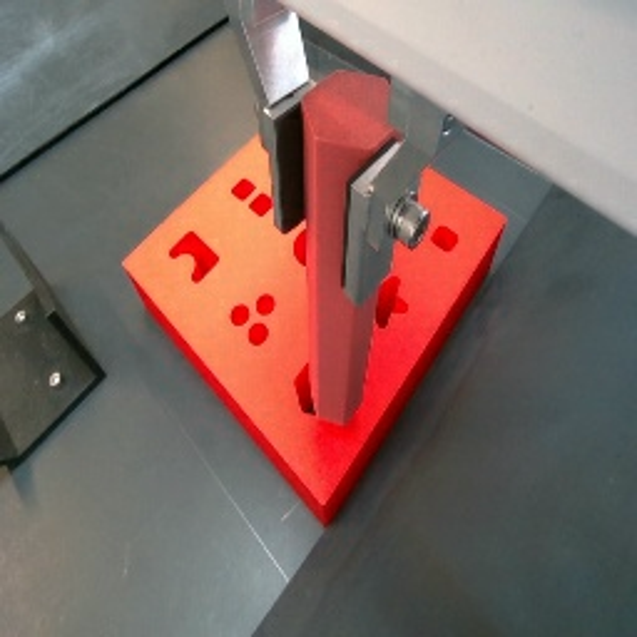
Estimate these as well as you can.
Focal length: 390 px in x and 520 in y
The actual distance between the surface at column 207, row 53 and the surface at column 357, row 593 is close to 55.8 centimetres.
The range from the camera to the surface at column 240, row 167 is 36.8 centimetres.
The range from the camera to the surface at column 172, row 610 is 25.7 centimetres.
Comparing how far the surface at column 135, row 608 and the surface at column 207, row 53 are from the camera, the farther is the surface at column 207, row 53.
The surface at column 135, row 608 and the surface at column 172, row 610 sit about 2.6 centimetres from each other.
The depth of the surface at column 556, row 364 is 22.3 centimetres.
